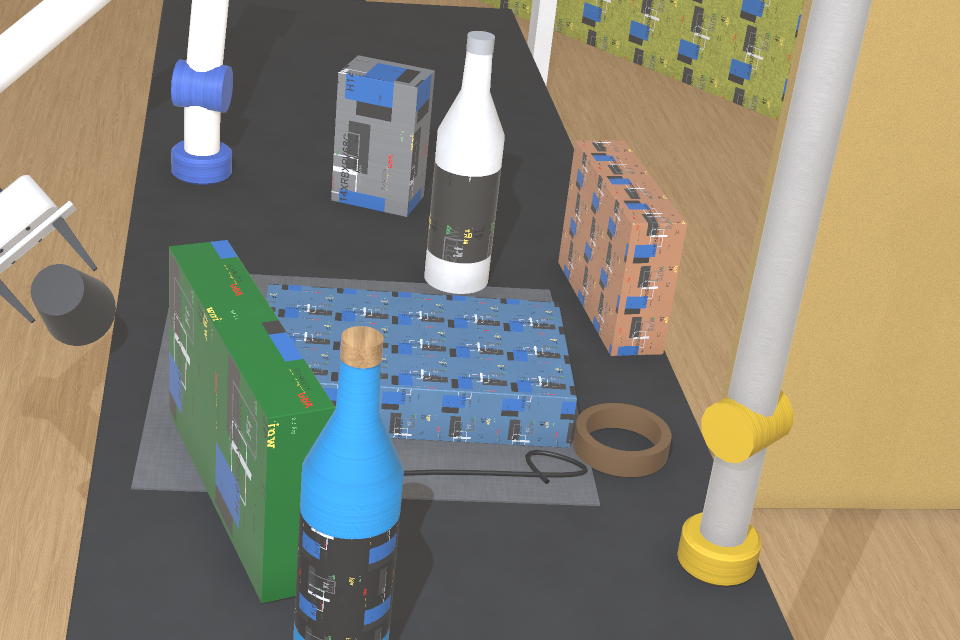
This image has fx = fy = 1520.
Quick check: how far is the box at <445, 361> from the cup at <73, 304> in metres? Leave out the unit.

0.37

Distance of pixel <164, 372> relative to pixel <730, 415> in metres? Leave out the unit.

0.61

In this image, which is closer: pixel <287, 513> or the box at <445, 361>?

pixel <287, 513>

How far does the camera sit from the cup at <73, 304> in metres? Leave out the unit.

1.46

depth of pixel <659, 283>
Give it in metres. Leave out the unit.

1.65

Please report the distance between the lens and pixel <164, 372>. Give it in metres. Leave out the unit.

1.57

